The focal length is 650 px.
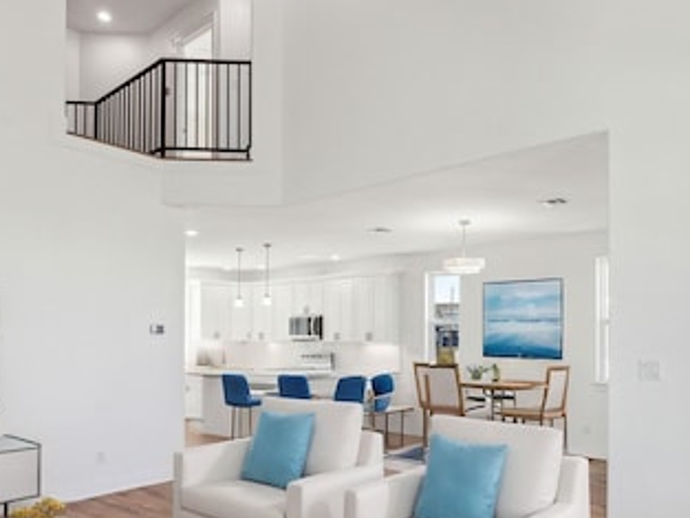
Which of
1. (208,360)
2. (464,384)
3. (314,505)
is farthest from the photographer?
(208,360)

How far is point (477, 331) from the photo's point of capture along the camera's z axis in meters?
8.57

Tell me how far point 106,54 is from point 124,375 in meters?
5.02

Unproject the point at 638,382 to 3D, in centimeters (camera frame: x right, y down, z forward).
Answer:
(163, 69, 354)

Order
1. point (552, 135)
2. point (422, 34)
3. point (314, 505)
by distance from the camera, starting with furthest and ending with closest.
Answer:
point (422, 34) > point (552, 135) > point (314, 505)

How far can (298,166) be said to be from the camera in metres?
5.69

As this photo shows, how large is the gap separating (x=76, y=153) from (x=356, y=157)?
223 centimetres

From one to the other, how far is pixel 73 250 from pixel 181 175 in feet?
3.87

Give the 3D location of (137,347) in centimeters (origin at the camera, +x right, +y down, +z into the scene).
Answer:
(-179, 77, 551)

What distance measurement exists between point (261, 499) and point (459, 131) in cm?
272

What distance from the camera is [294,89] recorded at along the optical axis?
5788mm

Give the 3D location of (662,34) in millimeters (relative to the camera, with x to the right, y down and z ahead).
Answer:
(1710, -1196, 3634)

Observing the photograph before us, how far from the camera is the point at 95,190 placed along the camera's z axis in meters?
5.33

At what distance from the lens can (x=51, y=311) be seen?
4974 mm

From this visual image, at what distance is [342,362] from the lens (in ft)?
32.7

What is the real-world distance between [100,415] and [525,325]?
5.16 meters

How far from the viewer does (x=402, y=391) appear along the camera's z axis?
909 cm

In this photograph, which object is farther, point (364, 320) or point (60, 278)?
point (364, 320)

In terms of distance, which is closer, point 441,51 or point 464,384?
point 441,51

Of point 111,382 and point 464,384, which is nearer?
point 111,382

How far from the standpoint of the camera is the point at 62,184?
5.13m

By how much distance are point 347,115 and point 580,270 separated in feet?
12.5

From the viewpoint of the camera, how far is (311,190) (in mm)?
5564
